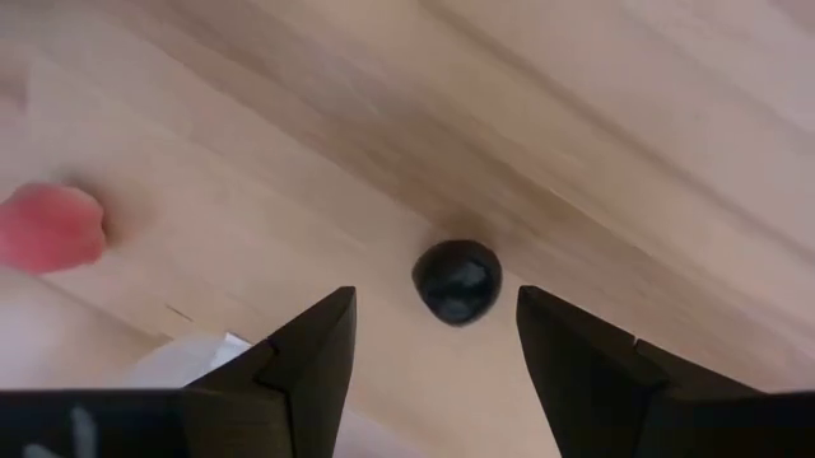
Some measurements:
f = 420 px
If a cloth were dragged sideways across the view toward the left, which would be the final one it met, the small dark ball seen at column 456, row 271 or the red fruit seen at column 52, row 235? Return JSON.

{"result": "the red fruit"}

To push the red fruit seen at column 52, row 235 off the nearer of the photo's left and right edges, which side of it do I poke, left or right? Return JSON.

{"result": "right"}

